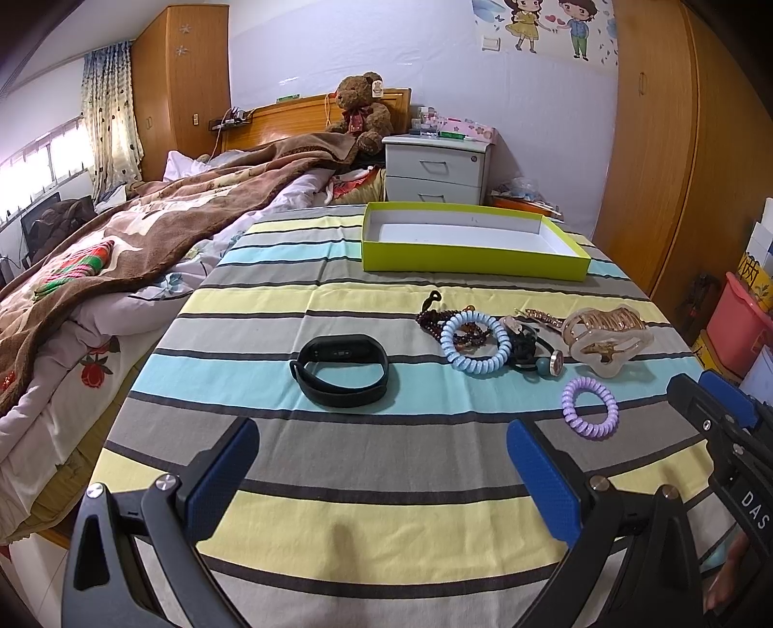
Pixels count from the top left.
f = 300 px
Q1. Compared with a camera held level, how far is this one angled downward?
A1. About 38°.

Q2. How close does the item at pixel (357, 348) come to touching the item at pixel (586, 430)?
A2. About 12.3 centimetres.

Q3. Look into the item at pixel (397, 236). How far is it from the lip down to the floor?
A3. About 3.1 centimetres.

